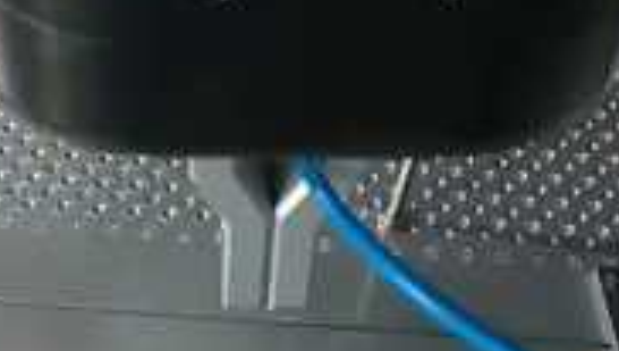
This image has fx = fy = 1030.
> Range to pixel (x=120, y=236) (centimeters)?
56.2
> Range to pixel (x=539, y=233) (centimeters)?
61.0
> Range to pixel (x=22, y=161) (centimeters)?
59.1
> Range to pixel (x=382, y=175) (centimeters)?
62.6
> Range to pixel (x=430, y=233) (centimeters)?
59.8
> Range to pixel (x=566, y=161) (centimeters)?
65.6
